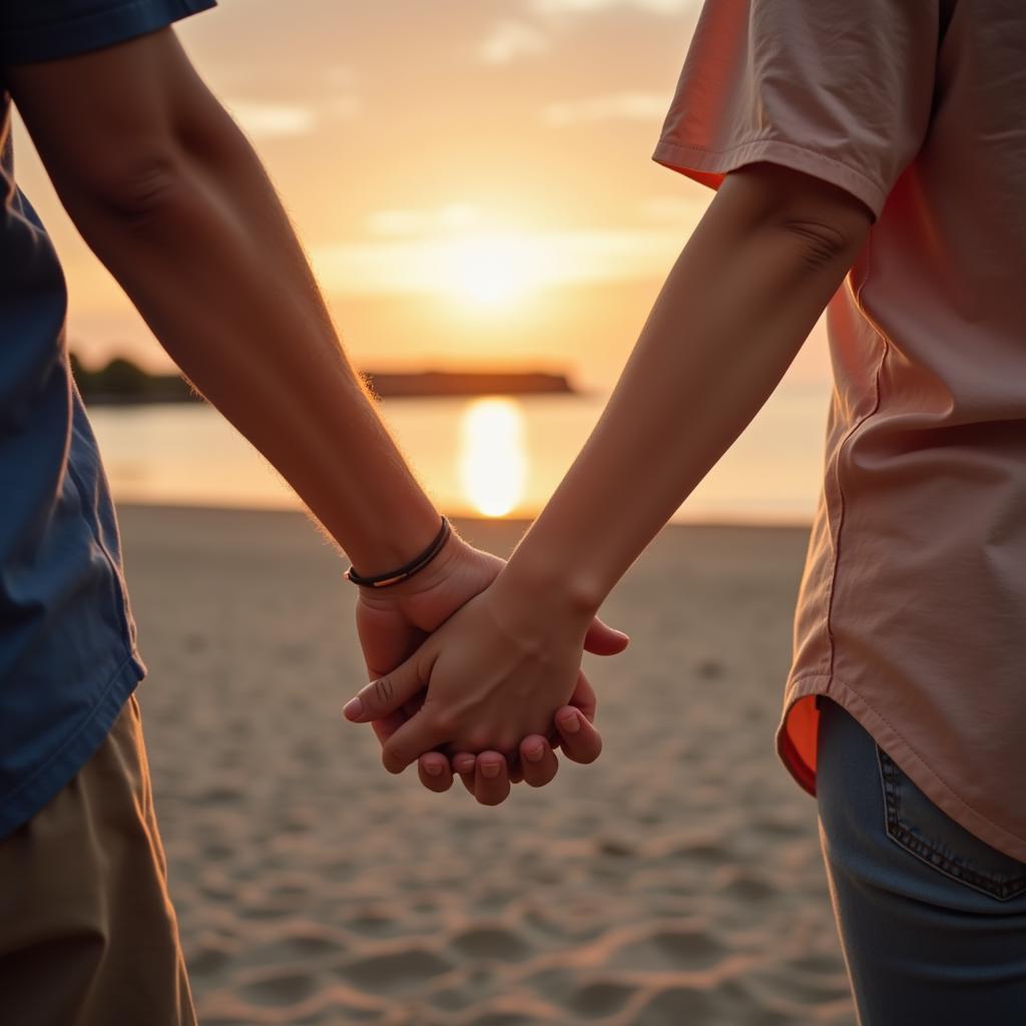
Farther one, the spot at (975, 681) or the black beaded bracelet located at (408, 566)? -> The black beaded bracelet located at (408, 566).
Depth estimate for the spot at (907, 560), please. Roughly is fine. -> 837 mm.
Give an estimate of the distance between the spot at (945, 486) and the black beaded bracelet located at (408, 566). Roughly is fine. -> 362 mm.
How far back from the lens is the spot at (988, 39)? Roughly is fine. -> 806 mm.
From the camera, how far is the spot at (945, 486)? Roughly is fine. -> 829 mm.
